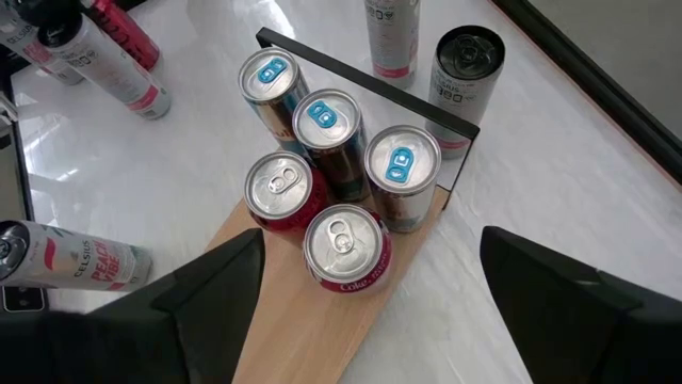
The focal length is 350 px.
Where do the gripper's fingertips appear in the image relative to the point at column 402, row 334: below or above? Above.
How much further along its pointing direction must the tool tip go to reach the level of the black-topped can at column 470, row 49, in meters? 0.214 meters.
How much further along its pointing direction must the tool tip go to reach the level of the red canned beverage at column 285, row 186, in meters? 0.147 meters.
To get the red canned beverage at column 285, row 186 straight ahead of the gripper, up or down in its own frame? Down.
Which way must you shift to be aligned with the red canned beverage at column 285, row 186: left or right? Left.
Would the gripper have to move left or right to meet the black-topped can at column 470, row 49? Right.
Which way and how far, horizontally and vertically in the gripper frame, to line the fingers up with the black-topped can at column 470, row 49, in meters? Right 0.097 meters, then up 0.065 meters.
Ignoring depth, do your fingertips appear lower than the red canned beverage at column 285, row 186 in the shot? Yes.
